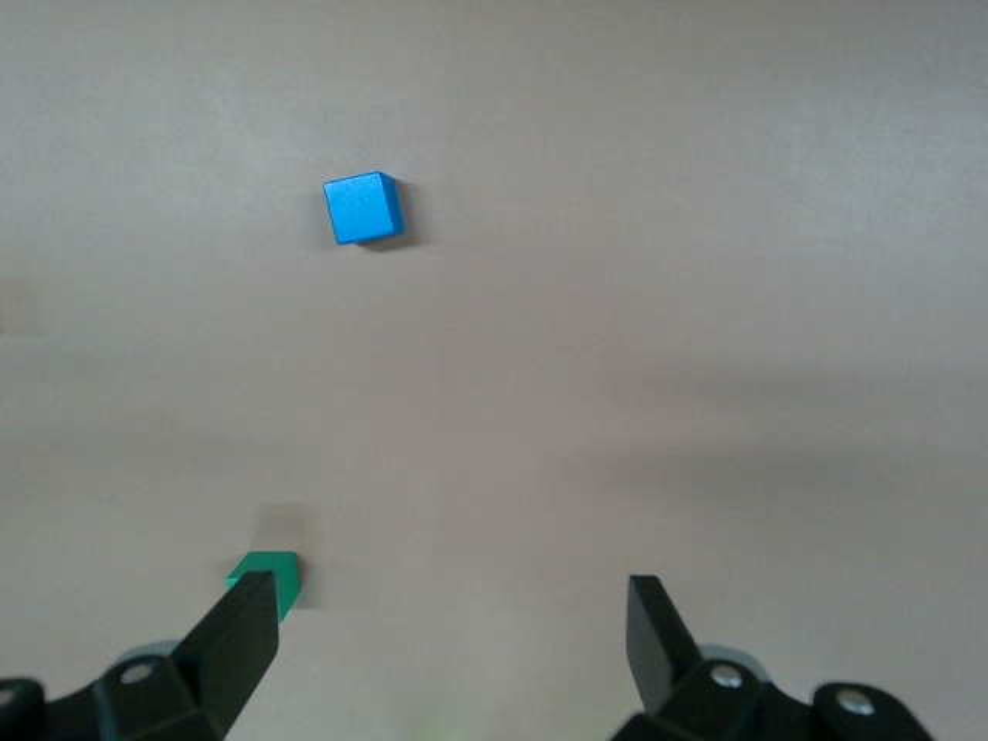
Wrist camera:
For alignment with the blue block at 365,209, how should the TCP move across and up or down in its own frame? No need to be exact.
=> 92 mm to the left, then 153 mm up.
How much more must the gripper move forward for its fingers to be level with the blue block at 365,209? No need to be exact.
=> 332 mm.
